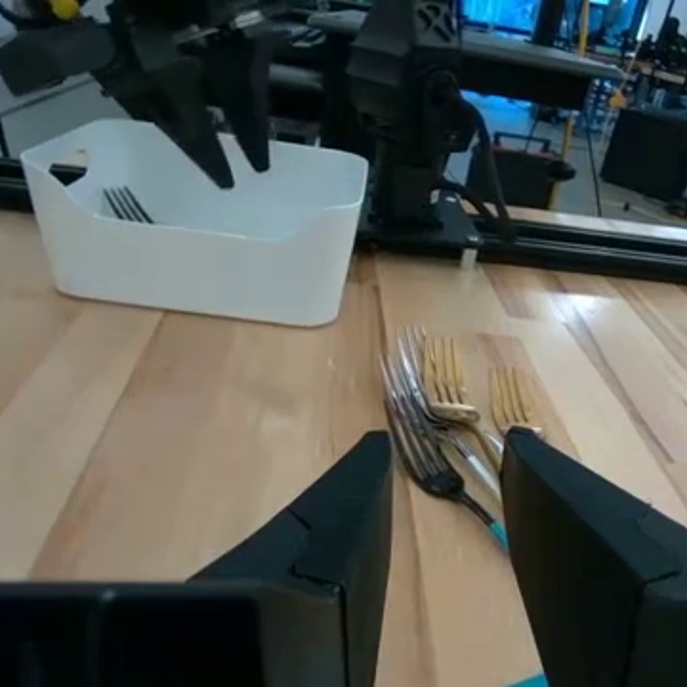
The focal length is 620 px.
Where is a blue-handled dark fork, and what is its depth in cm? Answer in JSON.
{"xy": [418, 447], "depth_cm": 29.8}
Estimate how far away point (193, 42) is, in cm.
33.5
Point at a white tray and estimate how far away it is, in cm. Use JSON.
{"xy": [243, 250], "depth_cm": 35.9}
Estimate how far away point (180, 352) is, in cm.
34.7
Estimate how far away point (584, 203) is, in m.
3.350
